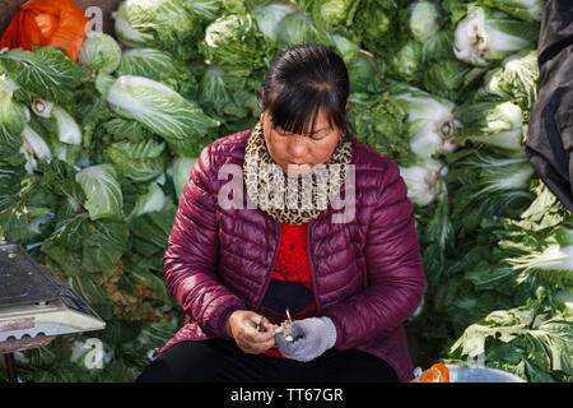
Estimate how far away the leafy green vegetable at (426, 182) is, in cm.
340.0
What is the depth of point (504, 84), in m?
3.12
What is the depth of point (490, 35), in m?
3.21
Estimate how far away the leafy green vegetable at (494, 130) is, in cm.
319.3
